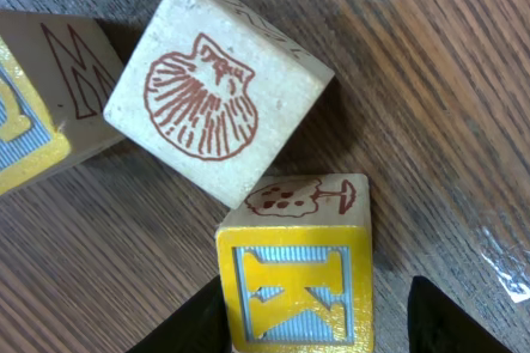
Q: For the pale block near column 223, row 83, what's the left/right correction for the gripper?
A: Left 1.7 cm.
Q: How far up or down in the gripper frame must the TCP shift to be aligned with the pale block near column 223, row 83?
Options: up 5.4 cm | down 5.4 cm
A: up 5.4 cm
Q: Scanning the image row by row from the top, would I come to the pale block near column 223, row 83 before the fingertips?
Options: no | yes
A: yes
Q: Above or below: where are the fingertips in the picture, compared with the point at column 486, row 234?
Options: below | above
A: below
